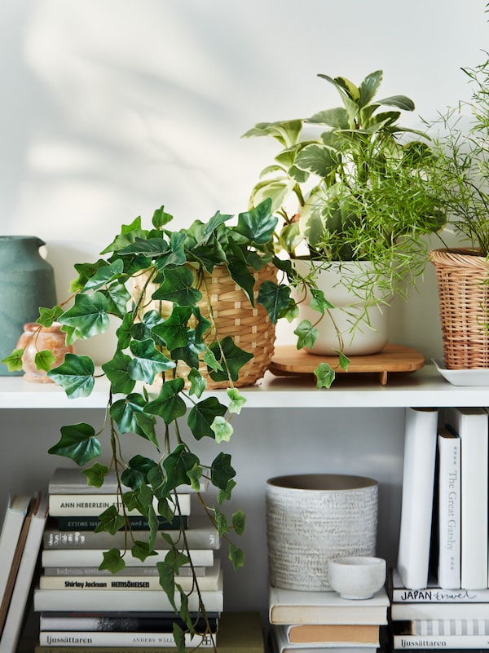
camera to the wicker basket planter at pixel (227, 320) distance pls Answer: Roughly 138.9 centimetres from the viewpoint.
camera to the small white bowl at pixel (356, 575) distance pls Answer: Roughly 147.7 centimetres from the viewpoint.
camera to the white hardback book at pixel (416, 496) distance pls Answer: Roughly 149.0 centimetres from the viewpoint.
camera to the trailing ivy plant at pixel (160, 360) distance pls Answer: Roughly 129.2 centimetres from the viewpoint.
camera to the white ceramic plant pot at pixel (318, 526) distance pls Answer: Roughly 152.0 centimetres from the viewpoint.
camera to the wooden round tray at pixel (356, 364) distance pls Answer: Roughly 145.7 centimetres from the viewpoint.
